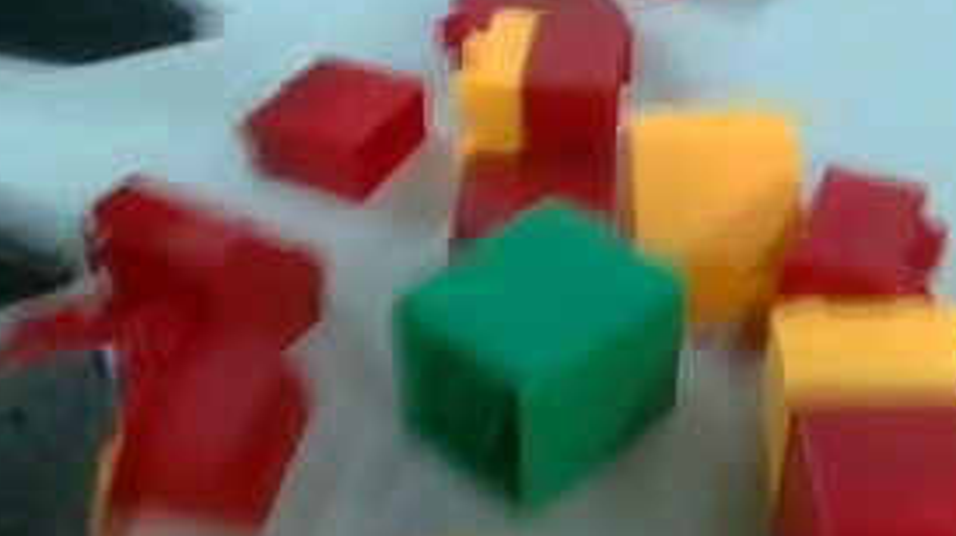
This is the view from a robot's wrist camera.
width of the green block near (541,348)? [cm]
Approximately 5.1 cm.
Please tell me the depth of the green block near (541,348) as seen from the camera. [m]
Somewhere near 0.222 m.
